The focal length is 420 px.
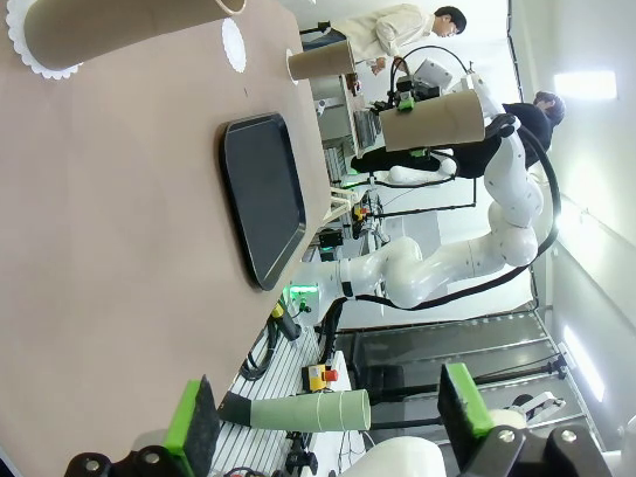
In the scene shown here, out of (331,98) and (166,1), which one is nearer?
(166,1)

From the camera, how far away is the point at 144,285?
0.364 metres

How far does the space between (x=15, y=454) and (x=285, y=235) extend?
0.673 m

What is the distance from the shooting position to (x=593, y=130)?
230.9 centimetres

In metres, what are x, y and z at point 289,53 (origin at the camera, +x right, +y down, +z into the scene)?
(-0.080, -0.506, 1.084)

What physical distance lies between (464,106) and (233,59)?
1.279 ft

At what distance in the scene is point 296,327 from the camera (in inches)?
44.25

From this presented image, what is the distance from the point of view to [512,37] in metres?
2.713

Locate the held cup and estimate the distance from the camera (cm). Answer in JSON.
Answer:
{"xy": [436, 122], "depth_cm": 63.1}

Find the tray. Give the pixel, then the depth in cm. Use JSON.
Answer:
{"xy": [261, 194], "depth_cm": 74.4}

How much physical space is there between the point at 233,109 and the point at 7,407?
0.553 metres

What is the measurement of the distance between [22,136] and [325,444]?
111.1 centimetres

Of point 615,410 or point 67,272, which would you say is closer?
point 67,272

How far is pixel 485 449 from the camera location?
82mm

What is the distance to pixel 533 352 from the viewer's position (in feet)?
10.700

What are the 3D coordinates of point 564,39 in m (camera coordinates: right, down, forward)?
(1.684, -1.369, 2.348)

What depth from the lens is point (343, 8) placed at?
266.6 cm

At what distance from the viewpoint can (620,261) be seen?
2.233 m

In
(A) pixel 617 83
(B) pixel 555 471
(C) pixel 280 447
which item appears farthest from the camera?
(A) pixel 617 83
